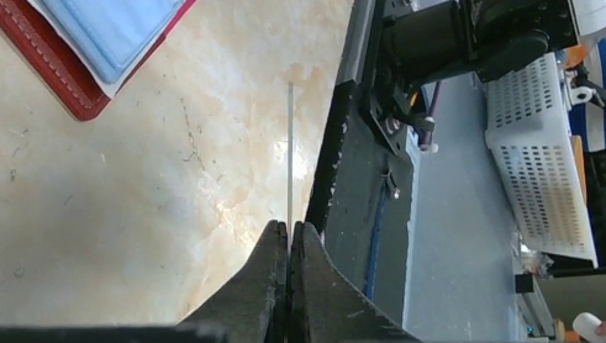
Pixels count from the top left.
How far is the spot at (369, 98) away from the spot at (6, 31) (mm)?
277

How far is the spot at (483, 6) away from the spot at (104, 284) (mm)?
332

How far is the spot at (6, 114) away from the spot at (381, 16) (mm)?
356

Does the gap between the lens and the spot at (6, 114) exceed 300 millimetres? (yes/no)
no

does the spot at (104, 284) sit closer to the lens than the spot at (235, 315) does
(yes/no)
no

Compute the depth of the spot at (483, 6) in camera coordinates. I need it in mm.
391

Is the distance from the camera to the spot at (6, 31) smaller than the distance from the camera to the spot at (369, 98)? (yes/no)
yes

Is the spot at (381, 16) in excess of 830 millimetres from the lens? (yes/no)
no

